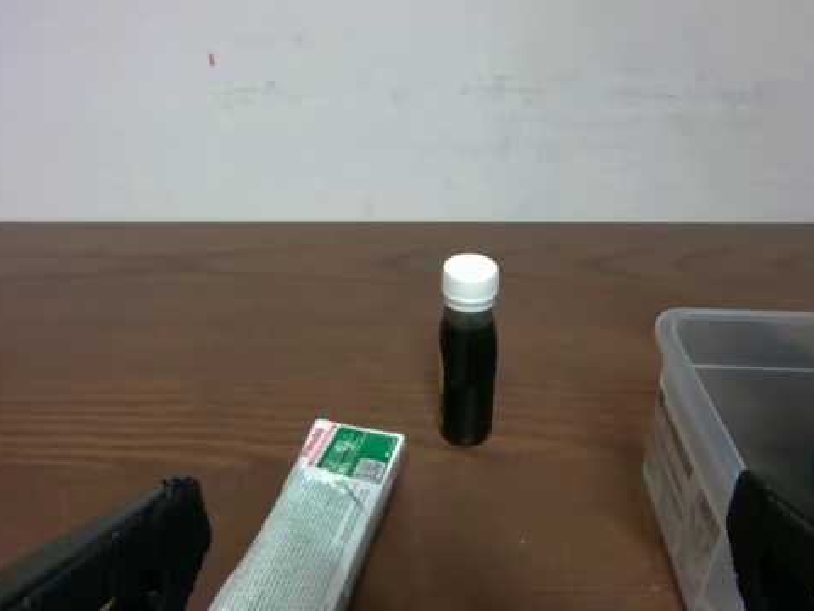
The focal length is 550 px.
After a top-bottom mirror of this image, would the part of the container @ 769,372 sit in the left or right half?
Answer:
Right.
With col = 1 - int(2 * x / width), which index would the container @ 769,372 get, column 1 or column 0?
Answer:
Column 0.
